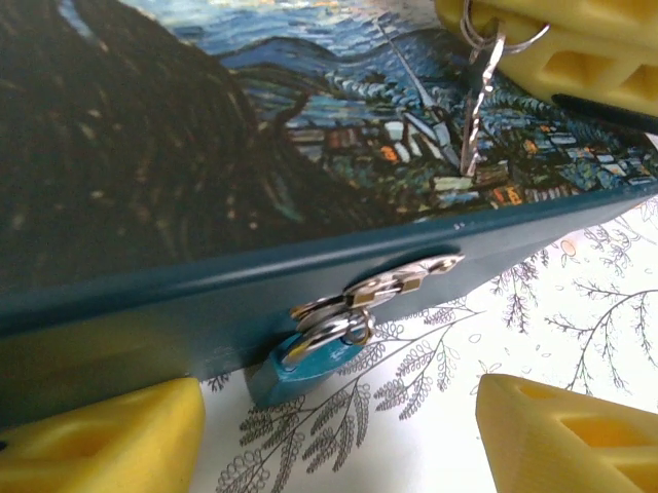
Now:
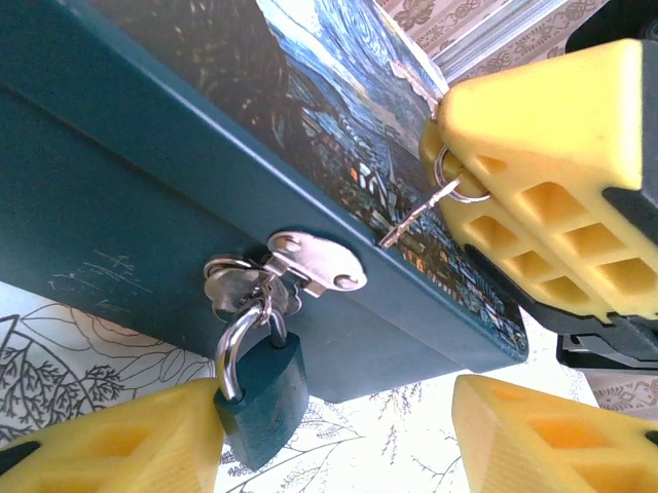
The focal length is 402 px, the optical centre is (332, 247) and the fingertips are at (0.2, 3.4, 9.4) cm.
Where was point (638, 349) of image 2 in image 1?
out of view
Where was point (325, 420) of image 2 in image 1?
[431, 307]
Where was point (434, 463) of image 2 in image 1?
[578, 321]
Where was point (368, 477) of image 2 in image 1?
[495, 349]
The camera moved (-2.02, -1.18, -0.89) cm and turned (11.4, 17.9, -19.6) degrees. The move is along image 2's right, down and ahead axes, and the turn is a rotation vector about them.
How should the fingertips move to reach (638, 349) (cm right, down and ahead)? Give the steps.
In image 1: out of view, so can't triangulate
Depth by eye ≈ 9.7 cm
Right of the camera = (x − centre x) × depth ÷ focal length = (638 − 332) × 9.7 ÷ 402 = 7.4 cm
Down from the camera = (y − centre y) × depth ÷ focal length = (349 − 247) × 9.7 ÷ 402 = 2.5 cm
From the fingertips = (right, down, depth) − fingertips = (7.4, 2.5, 9.7) − (0.2, 3.4, 9.4) = (7.2, -0.9, 0.3) cm
Between the fingers? no
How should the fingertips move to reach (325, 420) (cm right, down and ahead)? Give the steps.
In image 1: (431, 307)
Lens distortion: small
Without the rotation = (431, 307) rotated by (-11.4, -17.9, 19.6) degrees = (267, 399)
Parallax in x = 267 − 325 = -58 px
Pixels from centre = 267 − 332 = -65 px
Depth = (focal length × move right − pixels from centre × move ahead) ÷ parallax = (402 × (-2.02) − (-65) × (-0.89)) ÷ (-58) = (-812.04 − 57.85) ÷ (-58) = -869.89 ÷ (-58) = 15.0 cm
Right of the camera = (x − centre x) × depth ÷ focal length = (325 − 332) × 15.0 ÷ 402 = -0.3 cm
Down from the camera = (y − centre y) × depth ÷ focal length = (420 − 247) × 15.0 ÷ 402 = 6.5 cm
From the fingertips = (right, down, depth) − fingertips = (-0.3, 6.5, 15.0) − (0.2, 3.4, 9.4) = (-0.5, 3.1, 5.6) cm
Between the fingers? no
